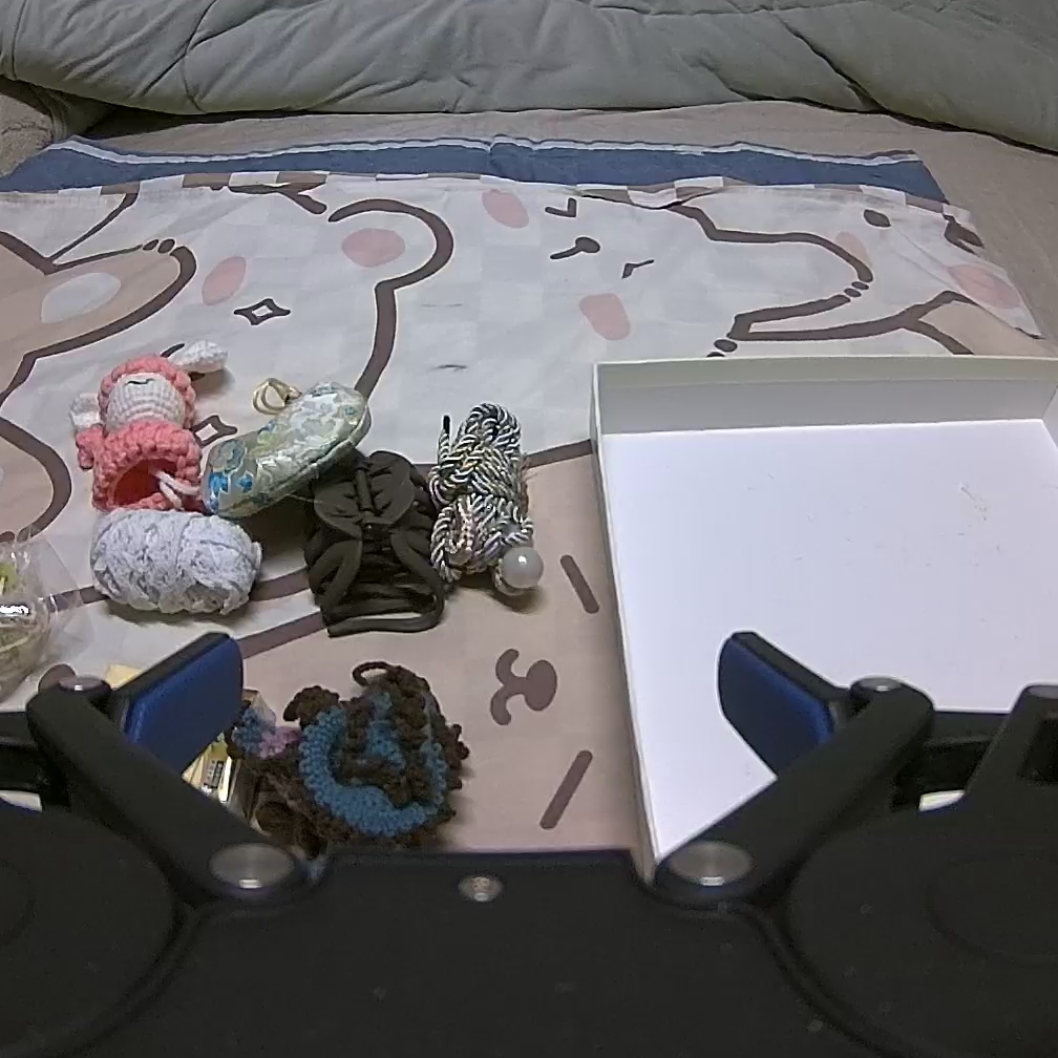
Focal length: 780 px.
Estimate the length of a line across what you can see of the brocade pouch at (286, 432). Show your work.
Actual size ≈ 8.5 cm
Edges: (202, 497), (348, 386)
Size in pixels = √((348 - 202)² + (497 - 386)²) = 183 px
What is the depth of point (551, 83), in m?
0.70
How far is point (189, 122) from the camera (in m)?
0.72
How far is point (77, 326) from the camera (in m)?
0.48
